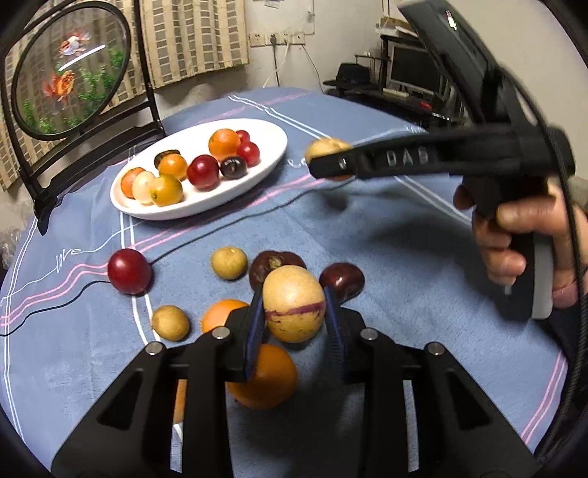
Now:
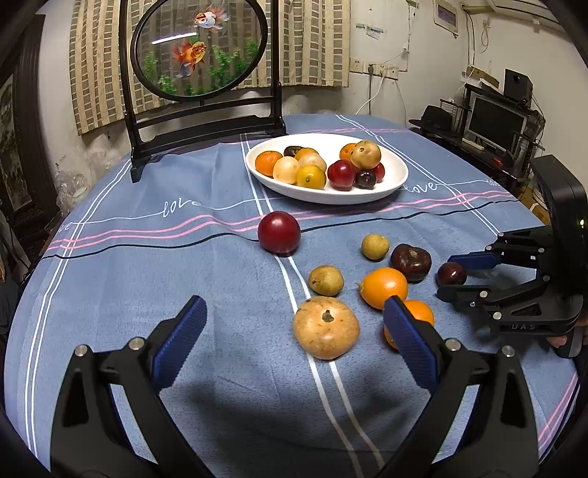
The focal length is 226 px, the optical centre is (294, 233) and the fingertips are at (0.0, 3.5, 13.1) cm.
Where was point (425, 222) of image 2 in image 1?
[309, 206]
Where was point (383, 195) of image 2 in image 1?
[252, 184]
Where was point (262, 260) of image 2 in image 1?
[119, 307]
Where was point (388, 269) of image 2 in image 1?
[226, 300]
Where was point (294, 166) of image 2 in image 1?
[145, 183]
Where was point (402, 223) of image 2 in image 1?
[277, 215]
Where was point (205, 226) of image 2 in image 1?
[79, 277]
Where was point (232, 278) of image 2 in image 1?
[102, 330]
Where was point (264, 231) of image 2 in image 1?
[111, 276]
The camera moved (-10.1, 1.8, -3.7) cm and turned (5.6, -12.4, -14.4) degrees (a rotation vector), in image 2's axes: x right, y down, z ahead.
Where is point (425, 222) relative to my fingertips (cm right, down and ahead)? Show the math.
In image 1: (309, 206)
Lens distortion: too large to triangulate
Estimated depth ~ 25.4 cm
Right of the camera ~ 16.8 cm
Down from the camera ~ -1.3 cm
Offset = (right, down, depth) - fingertips = (16.8, -1.3, 25.4) - (0.0, 3.5, 13.1) = (16.8, -4.8, 12.3) cm
If I closed now, would that point be between the fingertips? no
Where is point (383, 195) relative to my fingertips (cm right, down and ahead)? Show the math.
In image 1: (252, 184)
Lens distortion: too large to triangulate
Estimated depth ~ 26.4 cm
Right of the camera ~ 11.2 cm
Down from the camera ~ -4.7 cm
Offset = (right, down, depth) - fingertips = (11.2, -4.7, 26.4) - (0.0, 3.5, 13.1) = (11.2, -8.2, 13.3) cm
If I closed now, would that point be between the fingertips? no
